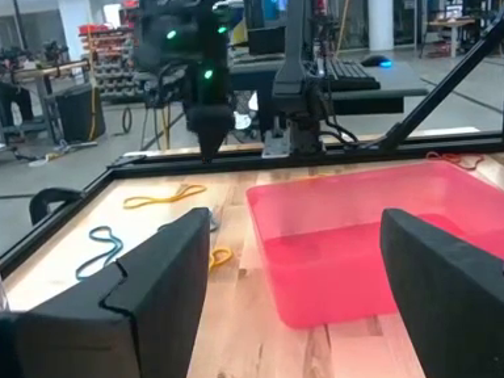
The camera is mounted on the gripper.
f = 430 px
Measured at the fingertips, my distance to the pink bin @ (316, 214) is 39.6 centimetres.
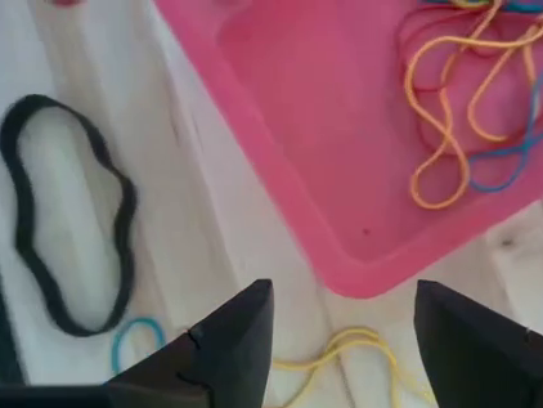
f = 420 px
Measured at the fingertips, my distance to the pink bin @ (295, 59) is 17.3 centimetres.
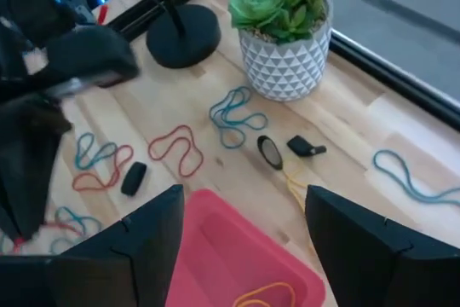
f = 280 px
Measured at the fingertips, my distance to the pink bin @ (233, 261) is 28.8 centimetres.
